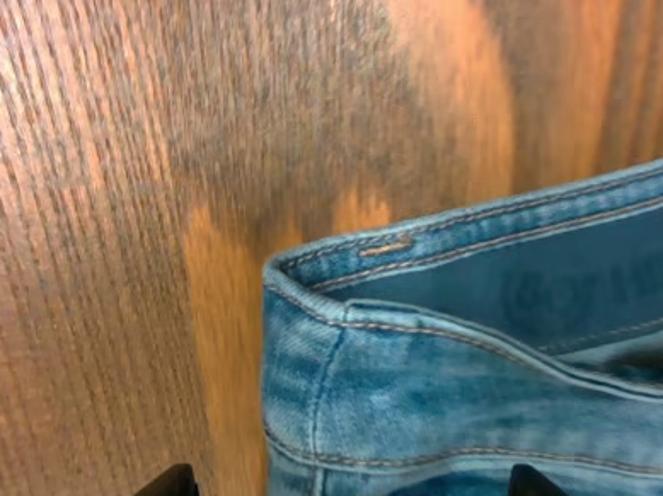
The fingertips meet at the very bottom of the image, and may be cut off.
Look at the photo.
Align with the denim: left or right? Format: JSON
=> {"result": "right"}
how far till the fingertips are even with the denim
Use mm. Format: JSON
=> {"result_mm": 47}
